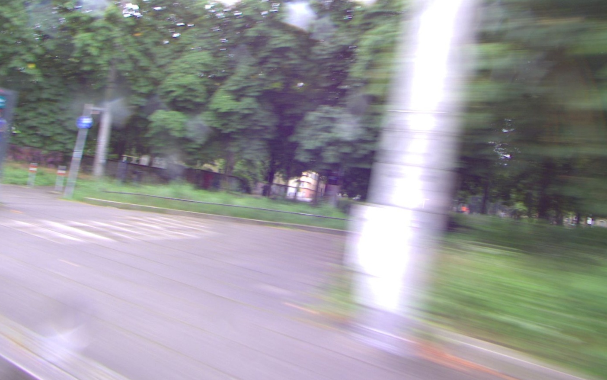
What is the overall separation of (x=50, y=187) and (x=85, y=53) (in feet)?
28.4

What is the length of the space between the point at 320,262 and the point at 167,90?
17254 mm

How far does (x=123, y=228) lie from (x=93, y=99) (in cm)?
2001

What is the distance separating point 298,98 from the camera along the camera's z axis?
27354mm

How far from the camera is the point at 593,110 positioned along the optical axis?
513 cm

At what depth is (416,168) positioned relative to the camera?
12.6 feet

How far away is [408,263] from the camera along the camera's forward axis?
3.80 metres

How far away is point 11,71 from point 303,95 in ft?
50.0

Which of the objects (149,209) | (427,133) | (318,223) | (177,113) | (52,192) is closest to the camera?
(427,133)

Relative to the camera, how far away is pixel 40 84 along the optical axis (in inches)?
871

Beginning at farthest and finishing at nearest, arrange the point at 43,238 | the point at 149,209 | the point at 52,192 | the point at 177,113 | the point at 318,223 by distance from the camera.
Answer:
1. the point at 177,113
2. the point at 52,192
3. the point at 318,223
4. the point at 149,209
5. the point at 43,238

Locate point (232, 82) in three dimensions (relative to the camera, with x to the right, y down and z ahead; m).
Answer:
(-3.71, -5.41, 22.46)

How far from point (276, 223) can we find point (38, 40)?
801 inches

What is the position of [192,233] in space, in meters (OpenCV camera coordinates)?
(-2.49, 0.95, 9.66)

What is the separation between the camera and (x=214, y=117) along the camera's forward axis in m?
22.5

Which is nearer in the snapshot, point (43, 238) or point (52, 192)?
point (43, 238)

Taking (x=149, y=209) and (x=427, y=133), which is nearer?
(x=427, y=133)

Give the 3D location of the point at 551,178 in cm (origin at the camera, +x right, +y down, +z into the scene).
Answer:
(1694, -75, 2864)

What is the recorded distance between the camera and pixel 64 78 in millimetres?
24151

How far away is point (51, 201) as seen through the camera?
13.0m

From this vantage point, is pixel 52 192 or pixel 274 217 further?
pixel 52 192

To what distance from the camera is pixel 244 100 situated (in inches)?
869

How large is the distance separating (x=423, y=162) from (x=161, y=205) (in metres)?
11.1
